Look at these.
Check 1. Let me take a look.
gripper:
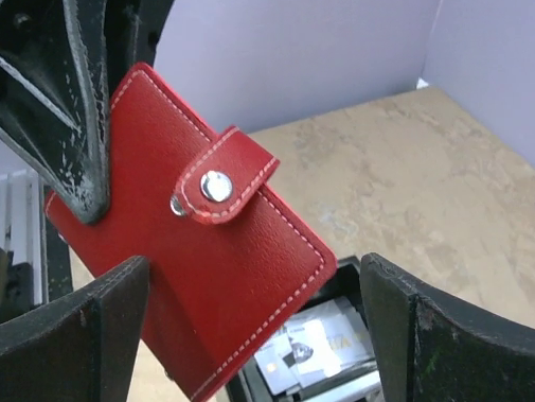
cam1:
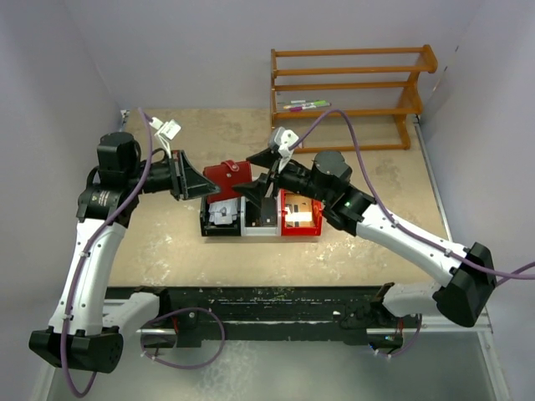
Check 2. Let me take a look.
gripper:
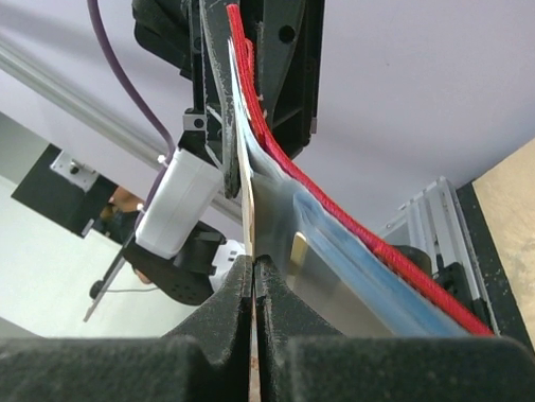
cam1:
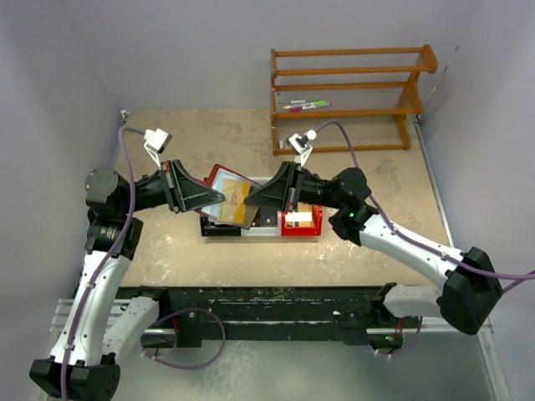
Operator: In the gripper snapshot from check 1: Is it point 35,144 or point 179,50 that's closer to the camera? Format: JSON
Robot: {"value": "point 35,144"}
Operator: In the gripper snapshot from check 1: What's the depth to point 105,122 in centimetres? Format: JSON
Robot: {"value_cm": 15.6}
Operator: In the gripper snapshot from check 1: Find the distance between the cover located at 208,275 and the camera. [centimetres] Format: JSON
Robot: {"value_cm": 13.8}
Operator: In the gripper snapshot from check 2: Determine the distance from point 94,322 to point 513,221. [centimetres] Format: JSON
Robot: {"value_cm": 268.9}
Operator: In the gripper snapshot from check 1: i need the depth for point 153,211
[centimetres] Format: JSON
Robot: {"value_cm": 14.8}
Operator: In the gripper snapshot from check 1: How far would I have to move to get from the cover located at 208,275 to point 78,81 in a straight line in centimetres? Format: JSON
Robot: {"value_cm": 8.9}
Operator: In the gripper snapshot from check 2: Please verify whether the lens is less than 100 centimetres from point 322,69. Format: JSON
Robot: {"value": true}
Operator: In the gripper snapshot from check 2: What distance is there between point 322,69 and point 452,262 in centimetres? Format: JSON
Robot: {"value_cm": 34.6}
